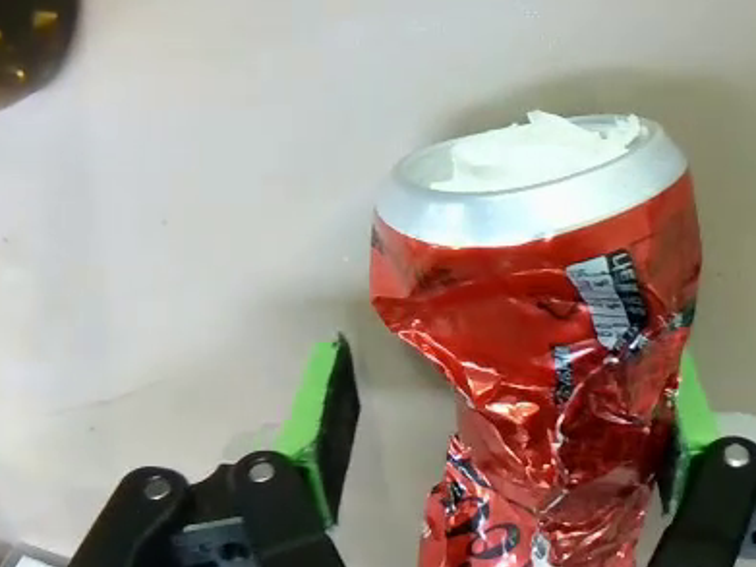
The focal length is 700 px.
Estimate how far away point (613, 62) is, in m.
0.135
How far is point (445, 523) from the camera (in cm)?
12.8
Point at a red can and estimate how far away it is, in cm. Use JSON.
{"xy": [536, 347], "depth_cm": 10.1}
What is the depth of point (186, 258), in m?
0.165
